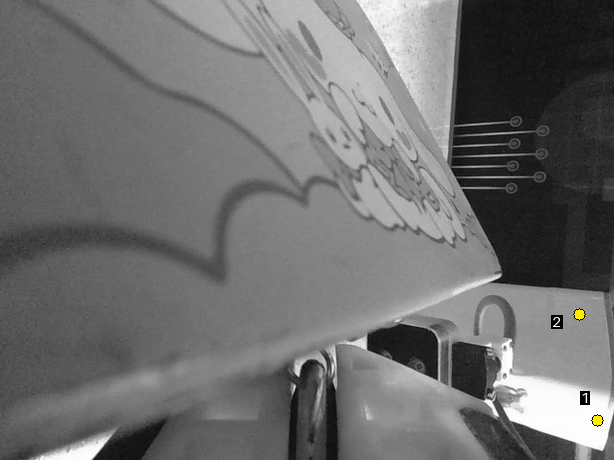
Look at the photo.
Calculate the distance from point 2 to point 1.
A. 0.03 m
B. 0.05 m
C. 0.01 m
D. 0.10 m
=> D.
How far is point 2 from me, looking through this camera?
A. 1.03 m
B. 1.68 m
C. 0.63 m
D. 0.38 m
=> D.
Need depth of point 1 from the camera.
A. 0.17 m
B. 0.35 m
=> B.
